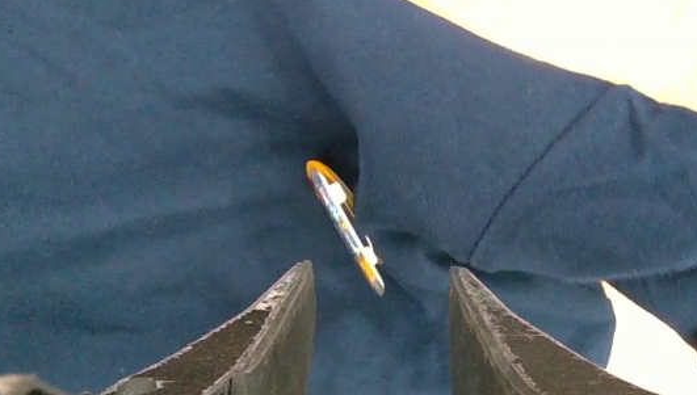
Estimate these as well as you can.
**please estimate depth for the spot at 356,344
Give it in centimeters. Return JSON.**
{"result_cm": 20.8}

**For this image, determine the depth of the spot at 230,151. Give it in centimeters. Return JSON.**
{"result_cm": 21.0}

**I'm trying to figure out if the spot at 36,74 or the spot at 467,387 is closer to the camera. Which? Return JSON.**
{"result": "spot at 467,387"}

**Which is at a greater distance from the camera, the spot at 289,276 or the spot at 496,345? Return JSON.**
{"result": "spot at 289,276"}

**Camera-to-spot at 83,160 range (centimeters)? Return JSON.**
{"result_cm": 20.0}

